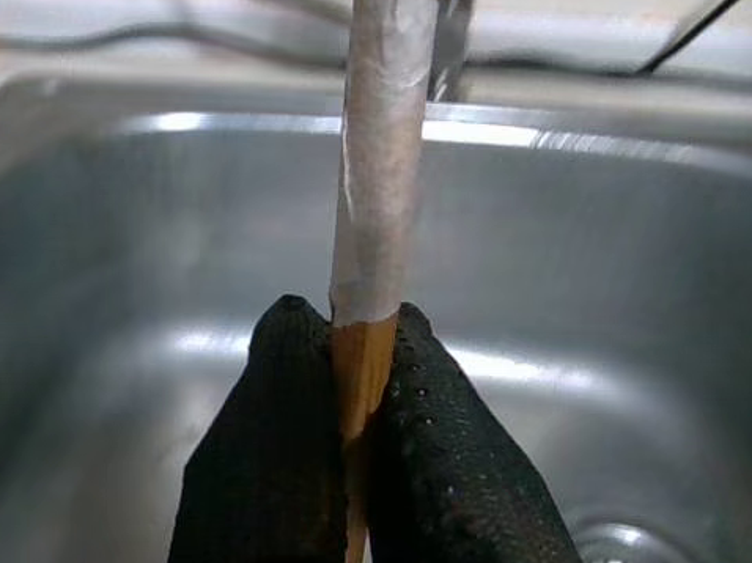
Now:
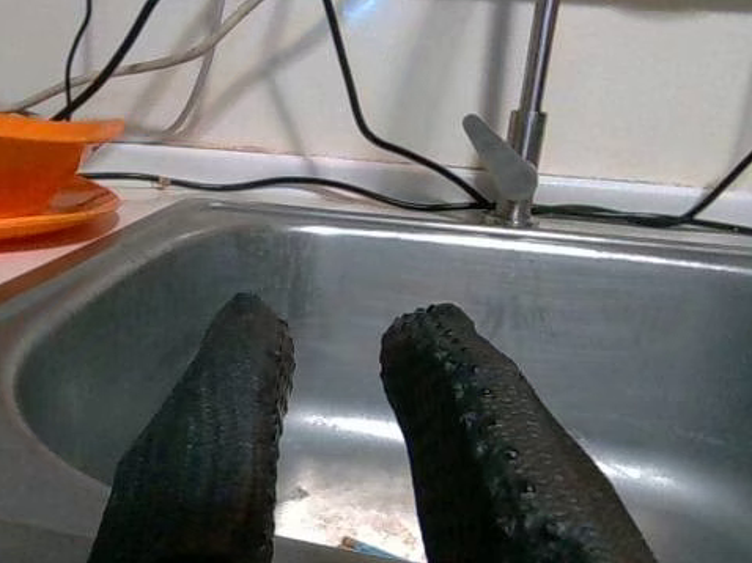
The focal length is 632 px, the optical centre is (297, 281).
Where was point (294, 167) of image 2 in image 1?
[160, 10]
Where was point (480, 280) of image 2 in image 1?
hidden
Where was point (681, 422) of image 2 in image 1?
[611, 317]
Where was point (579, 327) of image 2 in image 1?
[509, 222]
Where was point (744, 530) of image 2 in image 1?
[658, 426]
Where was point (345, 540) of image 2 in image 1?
hidden
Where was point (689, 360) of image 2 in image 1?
[628, 255]
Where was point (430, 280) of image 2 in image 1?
[334, 175]
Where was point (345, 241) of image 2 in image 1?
[227, 137]
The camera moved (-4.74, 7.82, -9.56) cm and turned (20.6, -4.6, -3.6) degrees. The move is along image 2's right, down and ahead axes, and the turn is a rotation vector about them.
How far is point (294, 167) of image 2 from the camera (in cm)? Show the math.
Match in image 1: (160, 10)
Lens distortion: small
Without the rotation = (160, 10) rotated by (-20.6, 4.6, 3.6) degrees = (230, 248)
Disparity in y = 248 - 167 = 81 px
Pixels from centre = 248 - 281 = -33 px
Depth = (focal length * move down - pixels from centre * move ahead) / disparity = (632 * 7.82 - (-33) * (-9.56)) / 81 = (4942.24 - 315.48) / 81 = 4626.76 / 81 = 57.1 cm
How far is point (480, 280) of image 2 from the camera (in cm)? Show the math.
Match in image 1: hidden, so can't triangulate
Estimated depth ~ 47.5 cm
